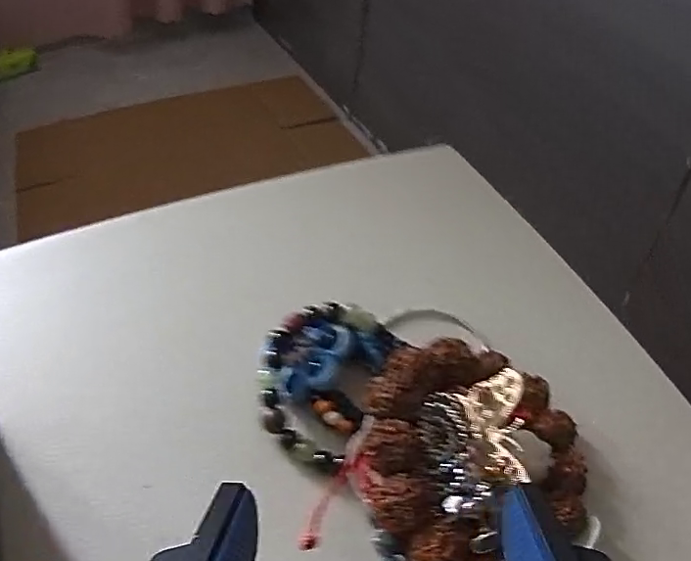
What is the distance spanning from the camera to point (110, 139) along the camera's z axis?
115.6cm

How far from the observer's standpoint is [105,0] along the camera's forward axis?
1357 millimetres

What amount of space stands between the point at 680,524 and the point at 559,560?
15.3 centimetres

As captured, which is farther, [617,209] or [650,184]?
[617,209]

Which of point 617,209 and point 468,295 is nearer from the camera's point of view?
point 468,295

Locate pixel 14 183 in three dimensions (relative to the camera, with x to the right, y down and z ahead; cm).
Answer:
(-63.9, -19.9, 103.4)

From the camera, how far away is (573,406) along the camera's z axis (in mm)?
230

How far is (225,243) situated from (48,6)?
143.7 centimetres

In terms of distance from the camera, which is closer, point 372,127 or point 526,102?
point 526,102

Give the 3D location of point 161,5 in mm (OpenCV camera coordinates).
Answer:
(-496, -744, 1451)

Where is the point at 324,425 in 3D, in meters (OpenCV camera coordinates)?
(-0.008, 0.053, 0.217)

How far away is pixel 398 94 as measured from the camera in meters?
1.060

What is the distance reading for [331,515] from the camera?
7.59 inches

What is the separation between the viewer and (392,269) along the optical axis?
0.280 m

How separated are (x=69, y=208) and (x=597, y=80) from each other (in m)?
0.861

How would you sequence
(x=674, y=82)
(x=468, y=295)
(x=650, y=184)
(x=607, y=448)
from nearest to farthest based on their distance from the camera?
(x=607, y=448) → (x=468, y=295) → (x=674, y=82) → (x=650, y=184)

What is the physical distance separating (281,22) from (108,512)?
1497 mm

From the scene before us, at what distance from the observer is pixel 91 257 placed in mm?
272

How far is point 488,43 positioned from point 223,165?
1.767 ft

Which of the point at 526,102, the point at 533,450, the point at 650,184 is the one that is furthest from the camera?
the point at 526,102

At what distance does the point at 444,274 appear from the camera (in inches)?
11.01

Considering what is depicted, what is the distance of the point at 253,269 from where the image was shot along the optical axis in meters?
0.273
